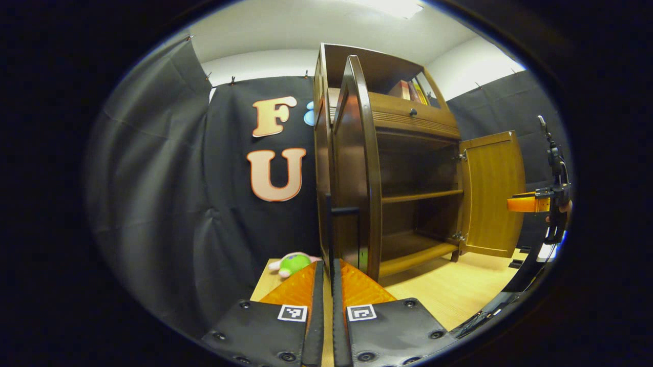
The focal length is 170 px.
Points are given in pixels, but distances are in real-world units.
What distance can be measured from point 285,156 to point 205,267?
2.566 ft

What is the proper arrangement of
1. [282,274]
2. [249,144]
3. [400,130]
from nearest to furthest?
[400,130] < [282,274] < [249,144]

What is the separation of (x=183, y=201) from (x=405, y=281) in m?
0.978

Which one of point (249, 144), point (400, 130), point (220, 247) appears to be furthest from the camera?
point (249, 144)

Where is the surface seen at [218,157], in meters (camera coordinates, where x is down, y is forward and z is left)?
(-0.162, 0.736, 0.582)

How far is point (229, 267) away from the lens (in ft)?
2.192

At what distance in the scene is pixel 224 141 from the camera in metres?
0.769

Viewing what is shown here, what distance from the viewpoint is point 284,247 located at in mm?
839

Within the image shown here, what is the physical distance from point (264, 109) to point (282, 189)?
0.567 metres

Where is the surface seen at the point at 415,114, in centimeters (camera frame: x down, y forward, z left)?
(-25.3, 42.8, -28.5)

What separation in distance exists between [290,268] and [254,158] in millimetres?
634

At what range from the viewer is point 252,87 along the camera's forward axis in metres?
0.858

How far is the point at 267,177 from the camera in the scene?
820 millimetres

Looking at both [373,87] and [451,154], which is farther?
[373,87]

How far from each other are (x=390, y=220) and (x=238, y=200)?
81.0 centimetres

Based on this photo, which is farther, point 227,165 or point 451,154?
point 227,165

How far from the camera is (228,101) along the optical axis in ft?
2.597

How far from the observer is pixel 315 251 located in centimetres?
87.3

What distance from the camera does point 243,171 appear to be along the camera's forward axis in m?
0.799

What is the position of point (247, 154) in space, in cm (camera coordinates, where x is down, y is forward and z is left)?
(-17.9, 80.8, 42.9)

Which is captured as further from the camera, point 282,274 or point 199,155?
point 199,155

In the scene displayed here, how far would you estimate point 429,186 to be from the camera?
711 millimetres

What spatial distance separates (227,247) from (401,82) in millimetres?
1358
